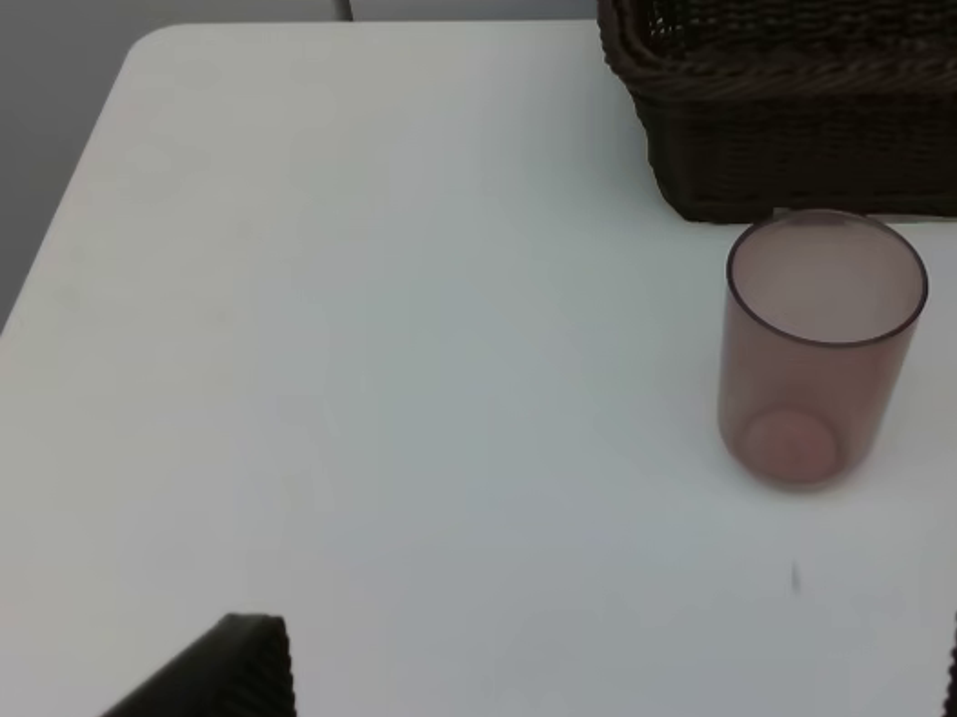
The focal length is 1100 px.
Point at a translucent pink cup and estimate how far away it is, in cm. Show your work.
Pixel: (826, 284)
Edges: (814, 484), (832, 212)
Size in the image = sqrt((832 - 814)^2 + (484 - 212)^2) = 273 px
Real size ≈ 10.4 cm
Distance = focal length * real size / size in the image = 1100 * 10.4 / 273 = 41.9 cm
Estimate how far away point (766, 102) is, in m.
0.464
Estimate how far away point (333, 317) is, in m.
0.498
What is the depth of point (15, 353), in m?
0.484
